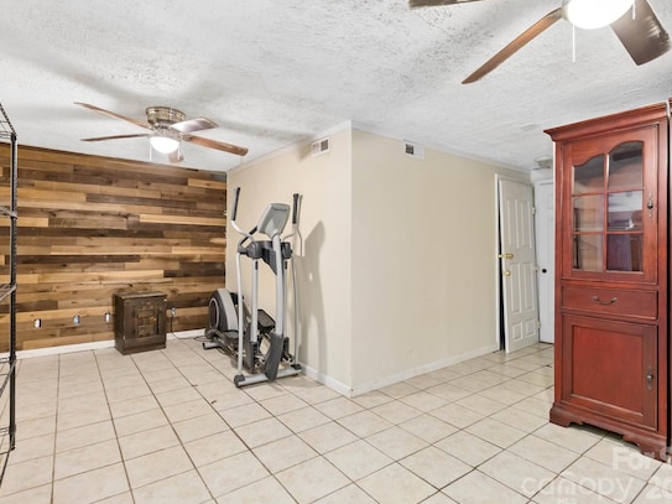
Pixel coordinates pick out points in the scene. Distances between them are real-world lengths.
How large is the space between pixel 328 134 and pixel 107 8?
6.60 feet

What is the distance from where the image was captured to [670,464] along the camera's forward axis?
7.29 ft

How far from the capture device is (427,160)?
3937mm

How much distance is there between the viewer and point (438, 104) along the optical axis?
2929 mm

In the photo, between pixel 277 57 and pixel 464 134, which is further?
pixel 464 134

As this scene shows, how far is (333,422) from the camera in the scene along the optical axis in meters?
2.80

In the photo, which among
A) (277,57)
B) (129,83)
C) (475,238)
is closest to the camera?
(277,57)

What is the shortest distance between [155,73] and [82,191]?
296 cm

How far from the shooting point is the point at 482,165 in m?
4.53

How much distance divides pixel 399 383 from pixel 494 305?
1.80 meters

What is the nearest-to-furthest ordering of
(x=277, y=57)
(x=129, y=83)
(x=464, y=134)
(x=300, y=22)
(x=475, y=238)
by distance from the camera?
(x=300, y=22), (x=277, y=57), (x=129, y=83), (x=464, y=134), (x=475, y=238)

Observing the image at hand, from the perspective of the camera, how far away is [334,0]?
1.72 meters

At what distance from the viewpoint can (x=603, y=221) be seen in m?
2.58

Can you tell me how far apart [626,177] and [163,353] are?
480 centimetres

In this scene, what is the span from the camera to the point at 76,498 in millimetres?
1982

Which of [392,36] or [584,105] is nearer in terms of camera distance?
[392,36]

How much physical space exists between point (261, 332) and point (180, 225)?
2.21 metres

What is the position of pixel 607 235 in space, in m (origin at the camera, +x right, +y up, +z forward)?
(1.83, 0.11, 2.55)

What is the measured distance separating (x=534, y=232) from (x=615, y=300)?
2792mm

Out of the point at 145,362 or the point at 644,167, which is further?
the point at 145,362

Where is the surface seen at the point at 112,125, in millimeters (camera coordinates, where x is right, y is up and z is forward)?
(-2052, 1157, 3577)

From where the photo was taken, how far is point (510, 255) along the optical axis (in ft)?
15.4

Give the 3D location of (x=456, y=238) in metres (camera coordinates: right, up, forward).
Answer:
(1.33, 0.15, 4.20)
